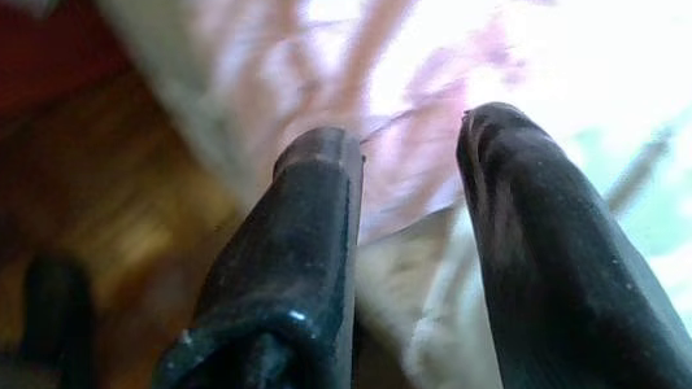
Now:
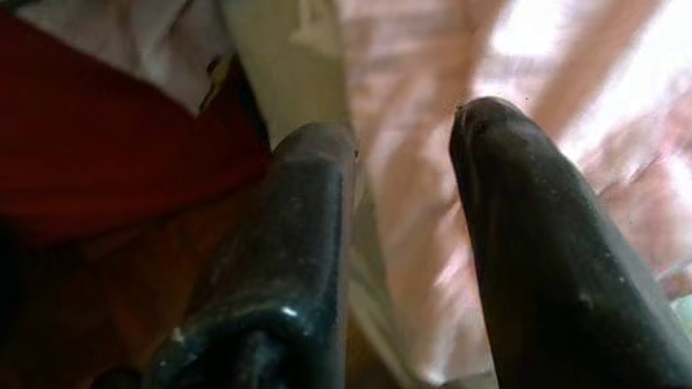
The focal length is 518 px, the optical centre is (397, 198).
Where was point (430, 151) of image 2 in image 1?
[271, 67]
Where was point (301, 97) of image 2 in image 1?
[147, 8]
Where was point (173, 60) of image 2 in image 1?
out of view
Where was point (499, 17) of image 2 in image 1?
out of view
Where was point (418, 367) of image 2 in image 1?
hidden
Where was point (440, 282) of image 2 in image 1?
hidden
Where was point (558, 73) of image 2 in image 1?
out of view
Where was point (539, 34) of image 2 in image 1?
out of view
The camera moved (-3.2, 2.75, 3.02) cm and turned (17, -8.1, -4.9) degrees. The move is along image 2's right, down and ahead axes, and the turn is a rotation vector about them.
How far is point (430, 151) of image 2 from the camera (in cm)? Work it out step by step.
In image 1: (271, 67)
Lens distortion: small
Corrected for the turn = (271, 67) rotated by (-17, 8.1, 4.9) degrees = (354, 218)
Disparity in x = 354 - 430 = -76 px
Pixels from centre = 354 - 397 = -43 px
Depth = (focal length * move right - pixels from centre * move ahead) / disparity = (518 * (-3.2) - (-43) * 3.02) / (-76) = (-1657.6 - (-129.86)) / (-76) = -1527.74 / (-76) = 20.1 cm
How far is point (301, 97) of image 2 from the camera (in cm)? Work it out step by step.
In image 1: (147, 8)
Lens distortion: small
Corrected for the turn = (147, 8) rotated by (-17, 8.1, 4.9) degrees = (253, 160)
Disparity in y = 160 - 97 = 63 px
Pixels from centre = 160 - 198 = -38 px
Depth = (focal length * move down - pixels from centre * move ahead) / disparity = (518 * 2.75 - (-38) * 3.02) / 63 = (1424.5 - (-114.76)) / 63 = 1539.26 / 63 = 24.4 cm
